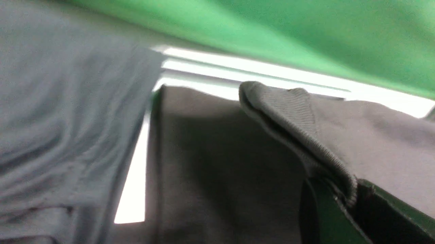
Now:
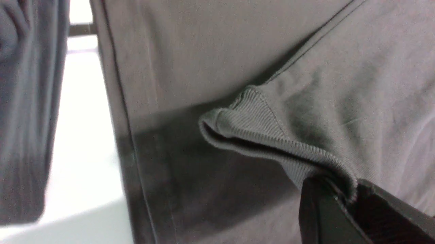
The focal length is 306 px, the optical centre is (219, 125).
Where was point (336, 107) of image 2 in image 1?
out of view
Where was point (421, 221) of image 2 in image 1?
on the gripper
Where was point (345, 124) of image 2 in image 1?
out of view
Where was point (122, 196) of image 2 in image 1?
out of view
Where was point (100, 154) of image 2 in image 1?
out of view
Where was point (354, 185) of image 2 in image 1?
on the gripper
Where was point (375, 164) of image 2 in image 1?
out of view
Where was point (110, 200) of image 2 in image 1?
out of view
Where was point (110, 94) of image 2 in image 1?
out of view
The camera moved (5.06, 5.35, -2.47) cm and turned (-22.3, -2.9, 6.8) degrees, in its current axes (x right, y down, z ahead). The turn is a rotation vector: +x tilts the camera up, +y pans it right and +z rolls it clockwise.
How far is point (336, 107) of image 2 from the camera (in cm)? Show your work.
Match in image 1: out of view, so can't triangulate
Depth by eye ≈ 27.2 cm
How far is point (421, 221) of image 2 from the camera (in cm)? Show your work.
Match in image 1: it moves with the camera, so can't triangulate
Depth by eye ≈ 8.9 cm
